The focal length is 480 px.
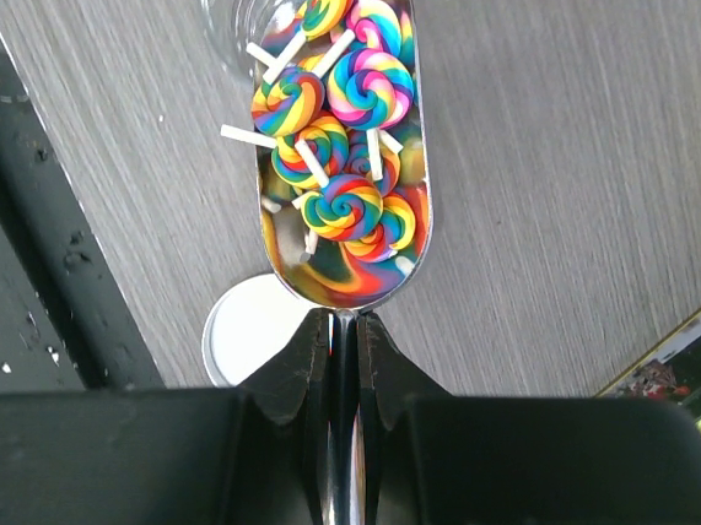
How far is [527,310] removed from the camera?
10.88 inches

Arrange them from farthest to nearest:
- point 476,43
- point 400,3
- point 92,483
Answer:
point 476,43 > point 400,3 > point 92,483

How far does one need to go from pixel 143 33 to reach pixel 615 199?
261 mm

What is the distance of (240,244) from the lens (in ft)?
0.856

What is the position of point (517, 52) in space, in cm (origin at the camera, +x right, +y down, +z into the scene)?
(8.5, -10.7, 24.3)

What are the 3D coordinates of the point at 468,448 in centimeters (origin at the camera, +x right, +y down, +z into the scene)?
(0.8, 1.3, 3.2)

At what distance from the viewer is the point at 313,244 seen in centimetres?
14.9

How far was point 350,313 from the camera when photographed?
139mm

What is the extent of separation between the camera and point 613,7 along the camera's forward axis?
0.785 feet

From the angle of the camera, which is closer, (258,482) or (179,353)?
(258,482)

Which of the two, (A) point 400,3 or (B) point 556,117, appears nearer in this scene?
(A) point 400,3

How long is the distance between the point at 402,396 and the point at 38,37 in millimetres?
258

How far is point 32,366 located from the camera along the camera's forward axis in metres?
0.271

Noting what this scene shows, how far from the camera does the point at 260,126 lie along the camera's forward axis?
0.148 meters

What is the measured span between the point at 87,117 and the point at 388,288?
0.634 feet

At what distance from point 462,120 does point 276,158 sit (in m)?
0.136

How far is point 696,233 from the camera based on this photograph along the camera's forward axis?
26.9cm

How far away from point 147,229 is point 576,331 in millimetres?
250

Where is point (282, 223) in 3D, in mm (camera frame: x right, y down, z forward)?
(-21, -12, 150)

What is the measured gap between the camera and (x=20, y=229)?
0.265 m

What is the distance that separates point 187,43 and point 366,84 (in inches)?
5.34

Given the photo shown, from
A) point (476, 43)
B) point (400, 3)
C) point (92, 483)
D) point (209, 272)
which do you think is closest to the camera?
point (92, 483)
